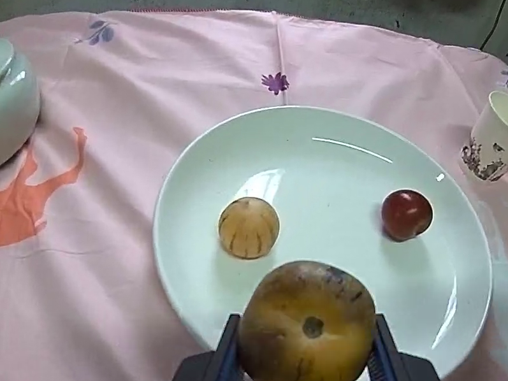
Would turning the camera to the left make the paper cup drift toward the edge of the frame?
Answer:
yes
If I pad the canvas so the paper cup ends up centred, which side needs no padding, right or left?
Answer:
left
Would nudging the small striped fruit at <249, 228> leftward in the camera's view give it more room from the dark red fruit at <407, 215>?
Answer:
yes
To slide the dark red fruit at <407, 215> toward the centre of the photo, which side of it should you push on, left or right?
Answer:
right
If the white plate at <337, 151> were shoved to the right across the picture, would it head toward the edge or the middle?
Answer:
the edge
